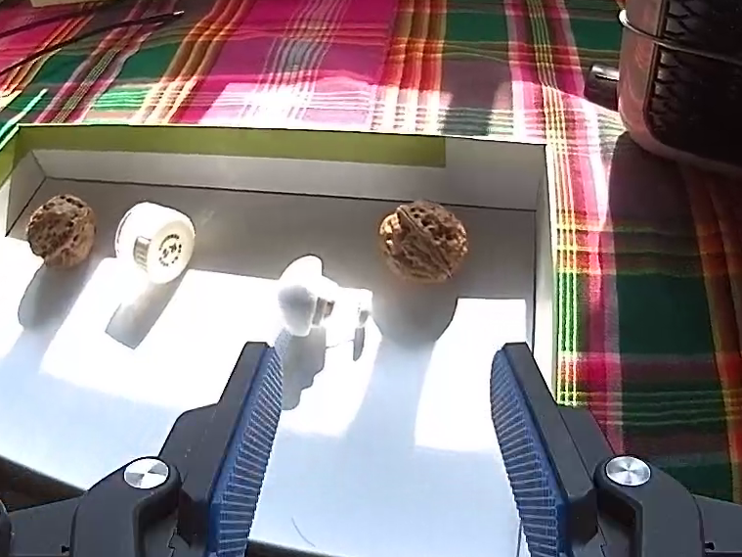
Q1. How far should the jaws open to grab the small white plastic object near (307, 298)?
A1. approximately 0.020 metres

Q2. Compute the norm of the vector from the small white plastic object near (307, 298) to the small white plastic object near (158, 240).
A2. approximately 0.064 metres

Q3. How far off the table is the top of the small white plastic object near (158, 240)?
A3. approximately 0.028 metres

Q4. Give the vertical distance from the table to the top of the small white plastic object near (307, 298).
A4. approximately 0.025 metres

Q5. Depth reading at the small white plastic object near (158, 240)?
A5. approximately 0.210 metres

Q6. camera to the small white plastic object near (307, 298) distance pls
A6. approximately 0.188 metres

